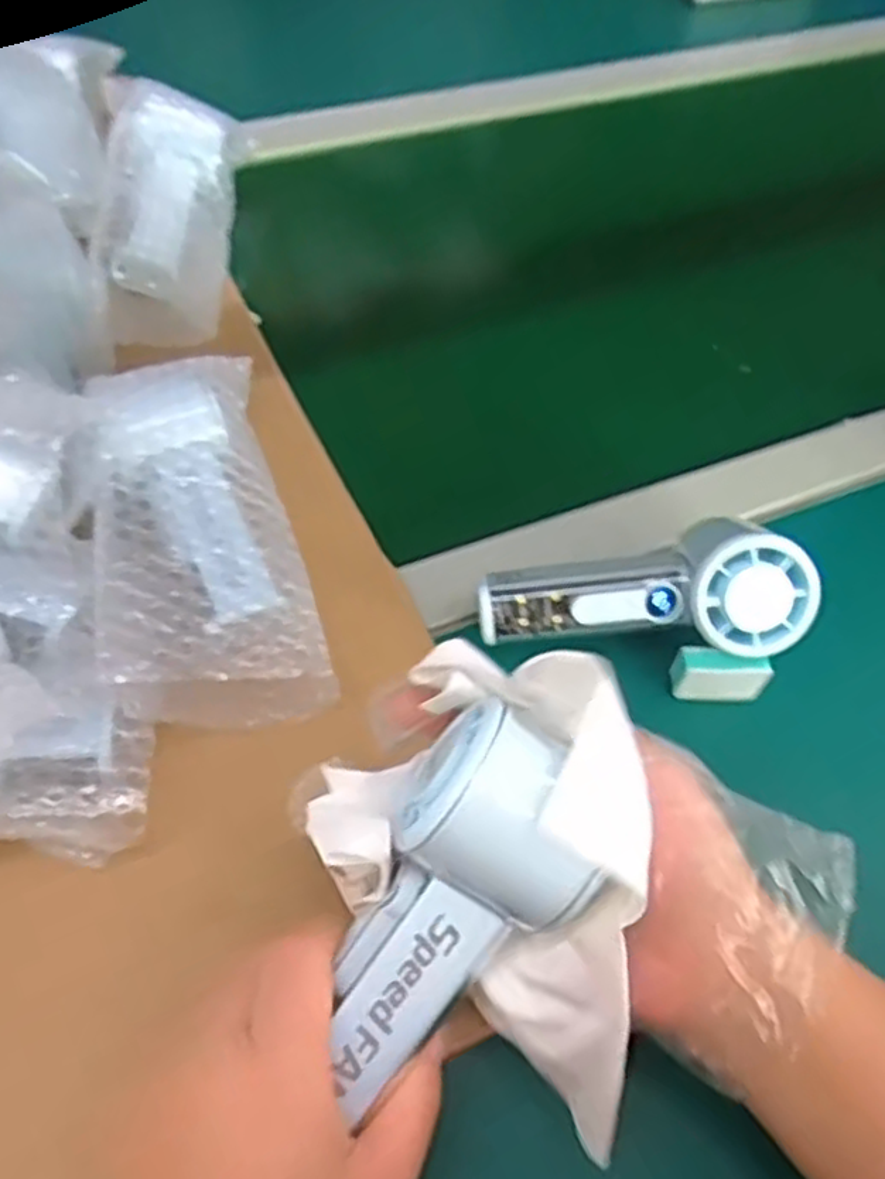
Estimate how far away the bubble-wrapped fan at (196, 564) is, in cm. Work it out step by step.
Edges: (143, 368), (232, 728)
True size ~ 17.5 cm
Apparent size = sqrt((232 - 143)**2 + (728 - 368)**2) = 371 px
Focal length ~ 910 px
Depth = focal length * true size / apparent size = 910 * 17.5 / 371 = 42.9 cm
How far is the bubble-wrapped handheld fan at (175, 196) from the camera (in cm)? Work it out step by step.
Edges: (172, 87), (151, 346)
True size ~ 16.6 cm
Apparent size = sqrt((172 - 151)**2 + (346 - 87)**2) = 260 px
Depth = focal length * true size / apparent size = 910 * 16.6 / 260 = 58.1 cm
